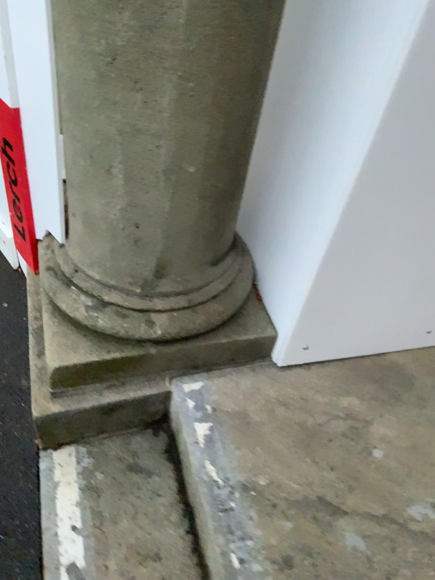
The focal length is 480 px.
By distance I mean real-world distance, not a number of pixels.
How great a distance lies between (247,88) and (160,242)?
350 millimetres

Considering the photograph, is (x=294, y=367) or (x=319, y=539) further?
(x=294, y=367)

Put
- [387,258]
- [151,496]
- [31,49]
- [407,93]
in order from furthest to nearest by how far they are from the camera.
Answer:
1. [151,496]
2. [387,258]
3. [31,49]
4. [407,93]

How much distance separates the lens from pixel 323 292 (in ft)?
3.59

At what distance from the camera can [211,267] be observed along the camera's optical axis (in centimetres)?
115

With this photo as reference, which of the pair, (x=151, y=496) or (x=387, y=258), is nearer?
(x=387, y=258)

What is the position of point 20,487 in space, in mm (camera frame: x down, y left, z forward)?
(499, 482, 1176)

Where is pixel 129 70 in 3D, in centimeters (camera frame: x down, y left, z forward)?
(-34, 14, 77)

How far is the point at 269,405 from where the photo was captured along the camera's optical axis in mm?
1204

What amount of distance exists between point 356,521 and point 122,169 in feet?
2.87

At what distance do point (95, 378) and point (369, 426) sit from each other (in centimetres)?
69

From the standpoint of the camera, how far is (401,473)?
112 centimetres

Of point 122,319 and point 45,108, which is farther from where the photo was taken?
point 122,319

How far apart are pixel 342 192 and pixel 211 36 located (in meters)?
0.38

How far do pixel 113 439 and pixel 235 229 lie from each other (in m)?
0.67

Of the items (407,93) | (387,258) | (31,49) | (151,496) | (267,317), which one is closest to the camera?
(407,93)

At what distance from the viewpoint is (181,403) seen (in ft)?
3.85

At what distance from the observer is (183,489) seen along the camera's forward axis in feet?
3.82

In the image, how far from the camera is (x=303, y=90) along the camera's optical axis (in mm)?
1021

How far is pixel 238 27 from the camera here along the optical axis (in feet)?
2.53

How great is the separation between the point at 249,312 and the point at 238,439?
1.06ft

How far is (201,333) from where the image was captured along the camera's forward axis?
3.93 ft

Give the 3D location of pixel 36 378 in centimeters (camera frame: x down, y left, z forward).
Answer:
(22, 43, 114)
